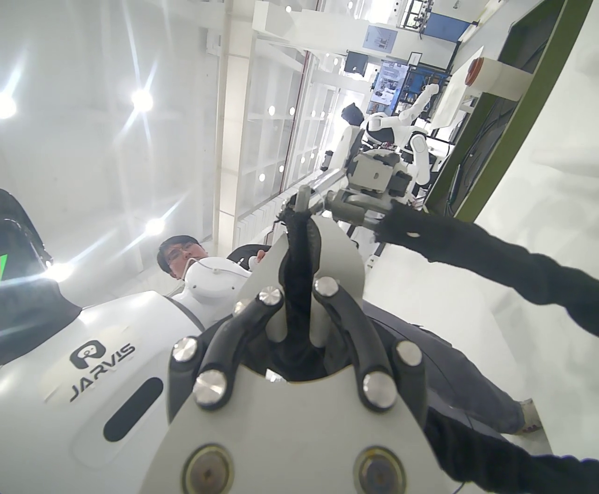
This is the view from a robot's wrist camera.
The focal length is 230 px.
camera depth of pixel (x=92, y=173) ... 10.5 feet
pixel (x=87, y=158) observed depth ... 10.1 feet
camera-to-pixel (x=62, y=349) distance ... 0.8 feet
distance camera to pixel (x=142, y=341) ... 0.9 feet
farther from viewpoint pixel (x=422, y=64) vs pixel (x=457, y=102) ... pixel (x=422, y=64)
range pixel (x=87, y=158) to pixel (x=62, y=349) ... 13.9 feet
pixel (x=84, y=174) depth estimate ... 10.2 feet
